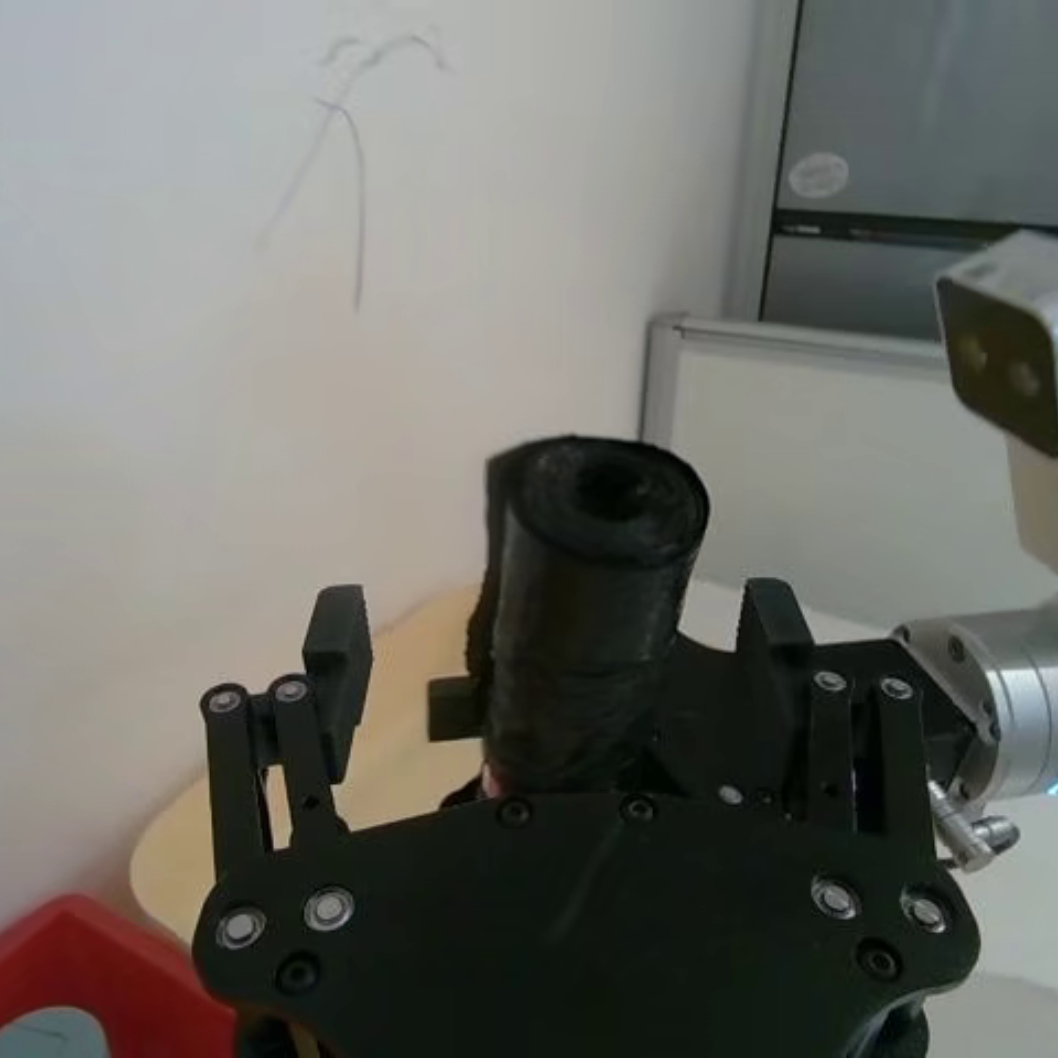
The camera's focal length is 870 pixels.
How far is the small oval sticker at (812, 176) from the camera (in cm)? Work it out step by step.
Real span ≈ 6.1 cm
Endpoints: (787, 176), (847, 176)
Span in the image = 847 − 787 = 60 px
Distance from the camera = focal length × real span / span in the image = 870 × 6.1 / 60 = 88.5 cm
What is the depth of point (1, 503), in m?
0.349
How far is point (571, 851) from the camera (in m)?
0.118
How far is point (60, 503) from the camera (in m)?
0.372
